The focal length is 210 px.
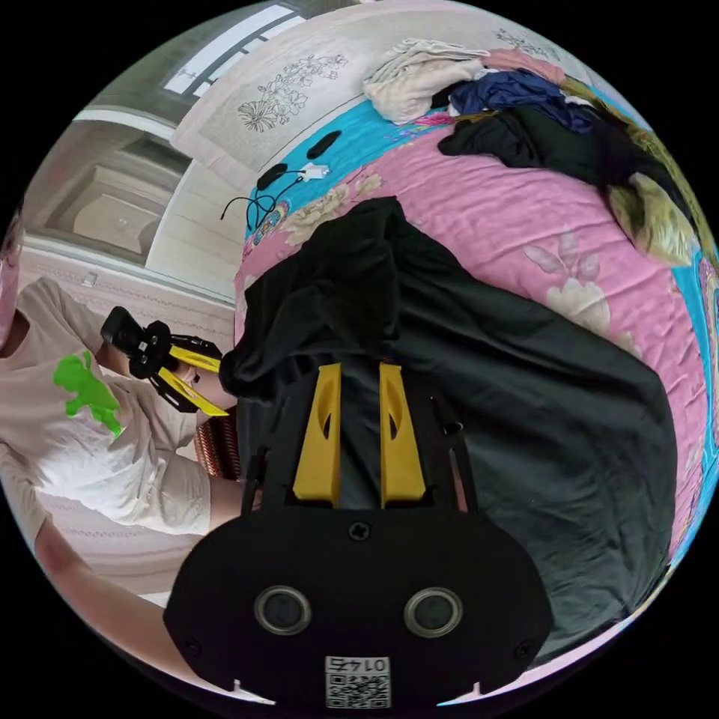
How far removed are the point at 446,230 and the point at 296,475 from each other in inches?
12.32

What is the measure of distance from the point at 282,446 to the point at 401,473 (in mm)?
44

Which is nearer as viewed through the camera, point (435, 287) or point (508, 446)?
point (508, 446)

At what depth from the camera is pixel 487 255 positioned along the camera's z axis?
20.6cm

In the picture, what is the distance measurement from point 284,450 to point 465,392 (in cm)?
19.0

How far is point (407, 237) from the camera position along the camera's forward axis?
0.808 ft

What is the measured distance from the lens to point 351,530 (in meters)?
0.04

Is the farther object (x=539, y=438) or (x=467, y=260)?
(x=467, y=260)

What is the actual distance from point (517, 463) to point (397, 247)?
29.0 centimetres

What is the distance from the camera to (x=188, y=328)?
1291mm

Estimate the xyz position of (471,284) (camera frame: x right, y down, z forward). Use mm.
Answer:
(114, -85, 190)

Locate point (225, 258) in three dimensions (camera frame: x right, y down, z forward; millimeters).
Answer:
(-978, -779, 1201)

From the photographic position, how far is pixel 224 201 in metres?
0.80

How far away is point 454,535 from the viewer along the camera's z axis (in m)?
0.04

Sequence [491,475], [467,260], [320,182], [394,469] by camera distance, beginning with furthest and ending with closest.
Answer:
[320,182] → [467,260] → [491,475] → [394,469]

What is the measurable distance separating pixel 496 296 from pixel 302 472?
217 millimetres

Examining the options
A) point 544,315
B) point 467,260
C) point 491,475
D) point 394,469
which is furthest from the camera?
point 467,260

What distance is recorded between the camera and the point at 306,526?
1.74 inches

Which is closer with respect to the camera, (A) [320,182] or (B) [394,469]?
(B) [394,469]

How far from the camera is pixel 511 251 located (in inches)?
7.46

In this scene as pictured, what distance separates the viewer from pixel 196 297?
1384mm

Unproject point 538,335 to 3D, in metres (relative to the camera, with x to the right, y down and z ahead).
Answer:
(0.168, -0.030, 0.156)

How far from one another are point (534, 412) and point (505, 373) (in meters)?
0.05
